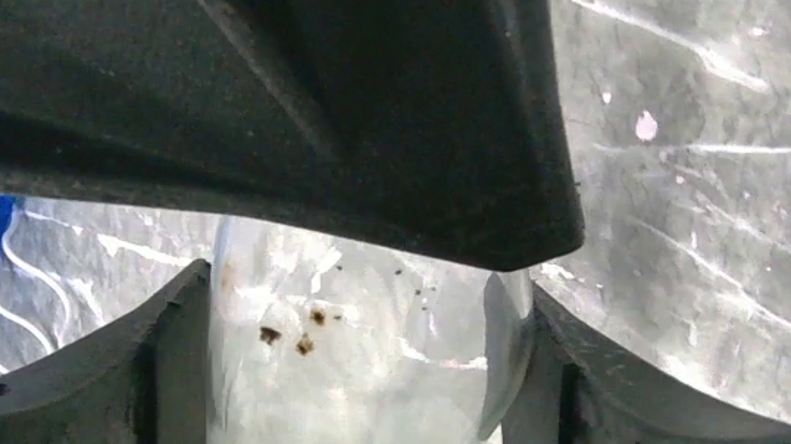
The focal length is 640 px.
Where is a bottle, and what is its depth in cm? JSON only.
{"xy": [369, 338], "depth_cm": 11.6}
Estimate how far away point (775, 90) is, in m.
0.169
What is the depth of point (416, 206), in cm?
7.4
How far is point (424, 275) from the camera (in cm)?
11.1
